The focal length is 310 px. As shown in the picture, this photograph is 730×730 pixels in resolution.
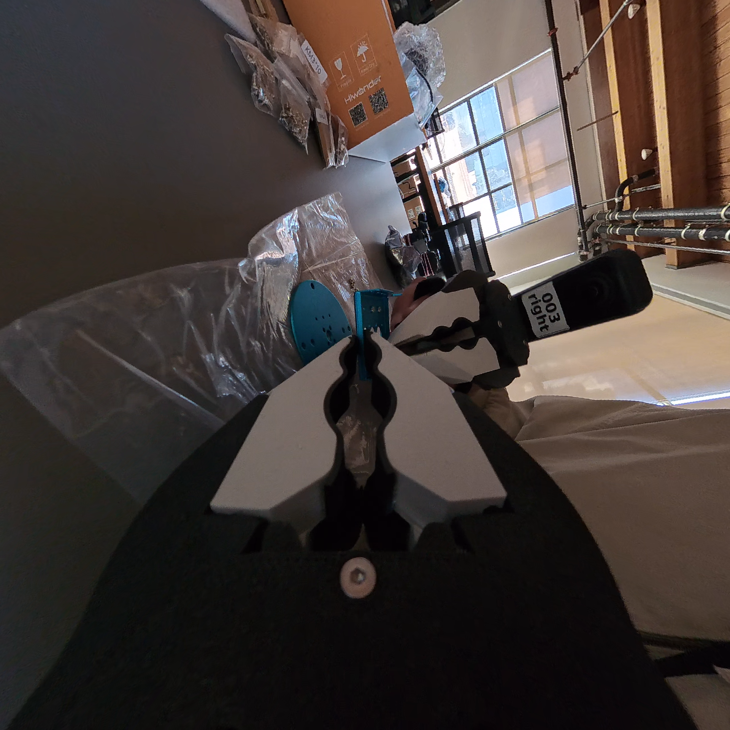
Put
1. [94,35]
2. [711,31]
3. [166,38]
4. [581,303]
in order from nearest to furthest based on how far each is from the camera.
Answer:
[94,35], [166,38], [581,303], [711,31]

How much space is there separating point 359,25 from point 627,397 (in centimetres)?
291.0

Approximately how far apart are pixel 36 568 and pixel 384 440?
8.1cm

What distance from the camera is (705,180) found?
133.91 inches

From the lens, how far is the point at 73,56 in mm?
101

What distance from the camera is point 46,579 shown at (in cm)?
6.8

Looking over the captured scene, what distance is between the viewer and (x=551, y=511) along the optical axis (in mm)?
64

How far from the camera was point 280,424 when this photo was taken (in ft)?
0.277

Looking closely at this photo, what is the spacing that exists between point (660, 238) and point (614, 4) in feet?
9.293

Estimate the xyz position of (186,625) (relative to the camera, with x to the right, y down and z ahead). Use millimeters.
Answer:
(-26, 38, 45)

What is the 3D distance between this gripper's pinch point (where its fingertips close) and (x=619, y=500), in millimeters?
238

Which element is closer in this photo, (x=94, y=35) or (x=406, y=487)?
(x=406, y=487)

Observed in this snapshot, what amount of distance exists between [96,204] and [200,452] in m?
0.087

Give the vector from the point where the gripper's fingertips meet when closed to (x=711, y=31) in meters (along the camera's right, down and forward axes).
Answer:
(3.291, -3.147, 2.753)

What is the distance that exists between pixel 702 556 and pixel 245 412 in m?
0.283

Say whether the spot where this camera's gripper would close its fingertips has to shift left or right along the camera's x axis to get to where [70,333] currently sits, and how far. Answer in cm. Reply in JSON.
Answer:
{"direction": "left", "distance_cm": 6.3}

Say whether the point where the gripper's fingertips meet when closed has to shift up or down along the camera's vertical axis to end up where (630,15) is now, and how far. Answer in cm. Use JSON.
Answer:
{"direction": "up", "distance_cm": 403.5}

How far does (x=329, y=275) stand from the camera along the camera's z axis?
9.57 inches

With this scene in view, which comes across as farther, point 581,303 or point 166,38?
point 581,303

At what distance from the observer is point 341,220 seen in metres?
0.296

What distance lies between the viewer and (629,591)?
191 mm

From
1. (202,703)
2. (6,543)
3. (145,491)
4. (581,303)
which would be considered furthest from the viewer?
(581,303)

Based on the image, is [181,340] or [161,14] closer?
[181,340]

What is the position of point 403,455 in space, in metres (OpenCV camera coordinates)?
(0.010, 0.022, 0.075)

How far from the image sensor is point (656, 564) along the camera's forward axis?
0.194 meters

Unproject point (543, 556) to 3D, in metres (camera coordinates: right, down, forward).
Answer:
(0.033, 0.035, 0.056)

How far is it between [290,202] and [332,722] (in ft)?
0.786
